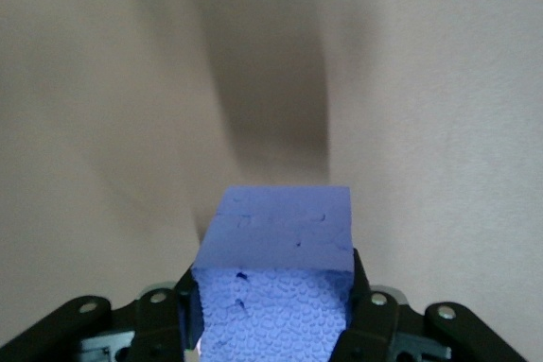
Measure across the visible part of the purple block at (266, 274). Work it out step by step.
True span ≈ 5.5 cm
Edges: (193, 274), (352, 274)
Span in the image = 352 − 193 = 159 px
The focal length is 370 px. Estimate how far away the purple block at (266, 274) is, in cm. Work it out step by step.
Depth = focal length × true span ÷ span in the image = 370 × 5.5 ÷ 159 = 12.8 cm
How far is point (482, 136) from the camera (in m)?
0.216
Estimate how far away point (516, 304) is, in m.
0.252
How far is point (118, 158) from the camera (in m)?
0.277
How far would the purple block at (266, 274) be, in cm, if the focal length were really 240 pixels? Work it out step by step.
Depth = focal length × true span ÷ span in the image = 240 × 5.5 ÷ 159 = 8.3 cm
